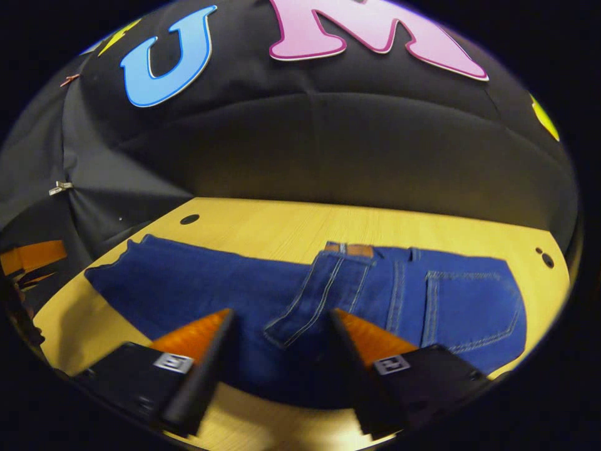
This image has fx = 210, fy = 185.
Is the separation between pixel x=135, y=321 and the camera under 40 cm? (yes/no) yes
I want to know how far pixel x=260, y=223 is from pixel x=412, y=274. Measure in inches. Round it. 11
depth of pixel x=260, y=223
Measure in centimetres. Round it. 38
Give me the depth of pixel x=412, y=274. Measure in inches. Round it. 8
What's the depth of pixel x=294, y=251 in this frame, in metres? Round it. 0.30
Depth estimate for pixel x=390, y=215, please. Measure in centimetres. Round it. 36
